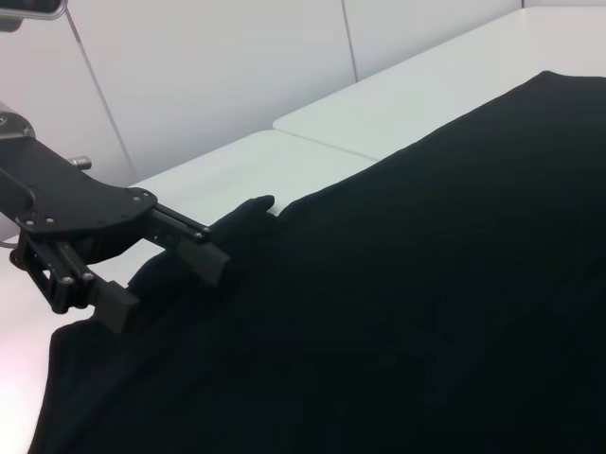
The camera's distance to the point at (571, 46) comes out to 0.827 metres.
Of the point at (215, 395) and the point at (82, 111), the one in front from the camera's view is the point at (215, 395).
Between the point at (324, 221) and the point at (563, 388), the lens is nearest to the point at (563, 388).
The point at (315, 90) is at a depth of 0.924 metres.
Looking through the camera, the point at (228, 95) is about 0.839 metres away.
